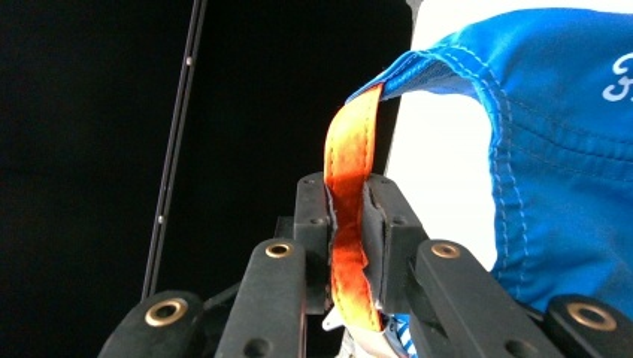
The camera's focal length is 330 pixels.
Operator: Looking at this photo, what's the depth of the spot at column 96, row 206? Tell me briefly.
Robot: The spot at column 96, row 206 has a depth from the camera of 993 mm.
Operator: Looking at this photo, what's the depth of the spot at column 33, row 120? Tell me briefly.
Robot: The spot at column 33, row 120 has a depth from the camera of 914 mm.
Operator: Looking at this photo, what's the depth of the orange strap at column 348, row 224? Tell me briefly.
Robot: The orange strap at column 348, row 224 has a depth from the camera of 115 mm.
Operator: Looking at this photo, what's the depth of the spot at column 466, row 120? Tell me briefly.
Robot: The spot at column 466, row 120 has a depth from the camera of 472 mm.
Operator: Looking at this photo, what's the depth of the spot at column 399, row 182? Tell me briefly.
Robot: The spot at column 399, row 182 has a depth from the camera of 591 mm.
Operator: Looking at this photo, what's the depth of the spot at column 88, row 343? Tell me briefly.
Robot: The spot at column 88, row 343 has a depth from the camera of 1035 mm.
